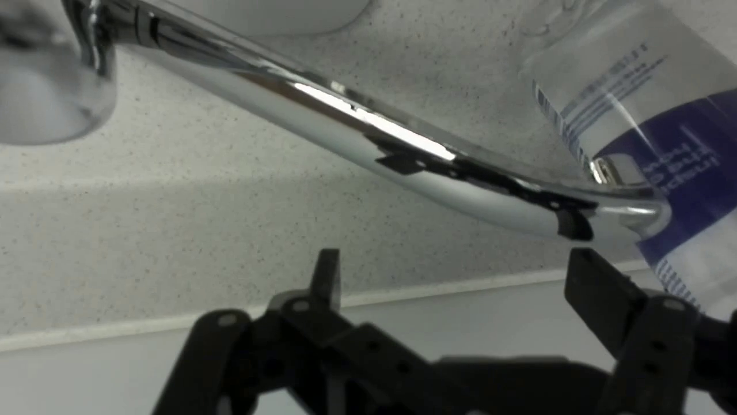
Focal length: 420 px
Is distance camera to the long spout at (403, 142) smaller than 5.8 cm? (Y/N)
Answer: N
